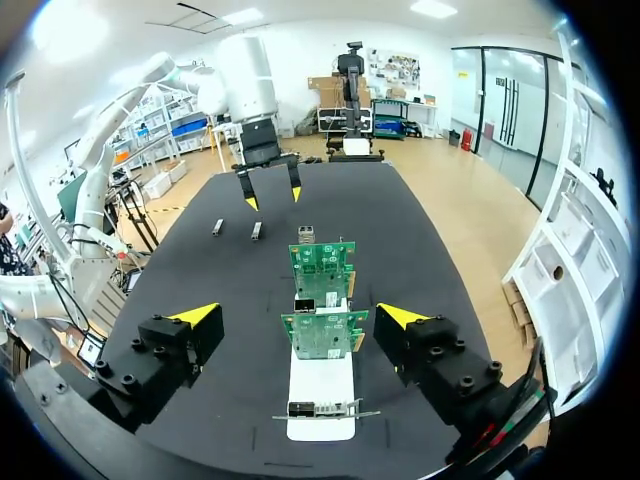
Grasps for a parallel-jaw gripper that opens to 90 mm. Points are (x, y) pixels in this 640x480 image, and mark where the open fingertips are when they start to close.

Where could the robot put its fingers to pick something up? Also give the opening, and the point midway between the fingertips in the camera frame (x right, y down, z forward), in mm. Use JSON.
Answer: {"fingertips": [[276, 322], [373, 324]], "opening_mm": 81, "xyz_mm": [15, 76, 162]}

